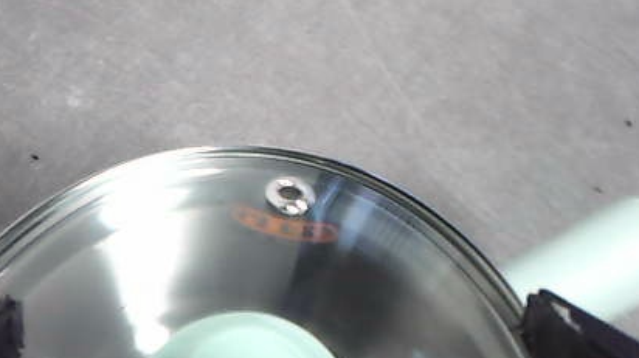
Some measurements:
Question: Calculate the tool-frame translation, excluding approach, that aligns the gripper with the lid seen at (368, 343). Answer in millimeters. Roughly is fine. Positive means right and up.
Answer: (25, -51)

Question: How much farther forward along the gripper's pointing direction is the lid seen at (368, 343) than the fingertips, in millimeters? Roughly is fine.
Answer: 62

